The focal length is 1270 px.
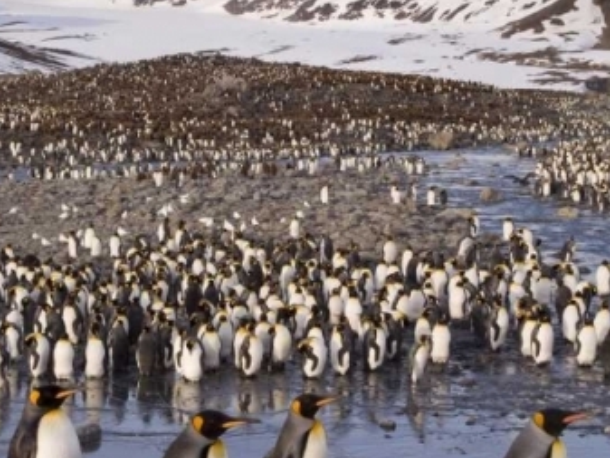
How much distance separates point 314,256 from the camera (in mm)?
19582

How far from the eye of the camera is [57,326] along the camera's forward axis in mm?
13876

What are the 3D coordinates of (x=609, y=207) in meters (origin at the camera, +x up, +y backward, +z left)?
(0.50, -28.79, -6.76)

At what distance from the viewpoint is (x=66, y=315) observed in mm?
14102

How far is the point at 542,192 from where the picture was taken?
31.4 metres

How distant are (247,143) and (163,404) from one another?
112ft

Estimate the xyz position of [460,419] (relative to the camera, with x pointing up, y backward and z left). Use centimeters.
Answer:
(-169, -1150, -138)

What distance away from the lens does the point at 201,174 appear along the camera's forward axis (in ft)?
115

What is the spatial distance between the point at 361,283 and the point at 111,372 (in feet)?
13.9

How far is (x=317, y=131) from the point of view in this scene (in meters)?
50.6

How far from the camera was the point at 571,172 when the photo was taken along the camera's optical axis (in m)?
32.0

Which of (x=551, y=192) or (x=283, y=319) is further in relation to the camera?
(x=551, y=192)

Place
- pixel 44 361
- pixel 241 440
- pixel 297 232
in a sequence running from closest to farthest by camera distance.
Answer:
pixel 241 440 < pixel 44 361 < pixel 297 232

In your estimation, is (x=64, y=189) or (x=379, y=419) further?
(x=64, y=189)

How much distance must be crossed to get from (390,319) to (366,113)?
44485 mm

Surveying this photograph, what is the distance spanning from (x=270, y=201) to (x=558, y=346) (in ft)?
44.1

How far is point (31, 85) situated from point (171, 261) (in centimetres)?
5428

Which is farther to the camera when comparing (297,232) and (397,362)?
(297,232)

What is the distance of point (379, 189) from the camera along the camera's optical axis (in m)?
31.9

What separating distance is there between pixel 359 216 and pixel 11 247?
288 inches

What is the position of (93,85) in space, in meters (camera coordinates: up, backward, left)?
(7.74, -67.76, 11.47)

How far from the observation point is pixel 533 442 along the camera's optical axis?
6.53 metres

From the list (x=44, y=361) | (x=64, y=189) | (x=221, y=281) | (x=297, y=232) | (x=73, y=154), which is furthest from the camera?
(x=73, y=154)
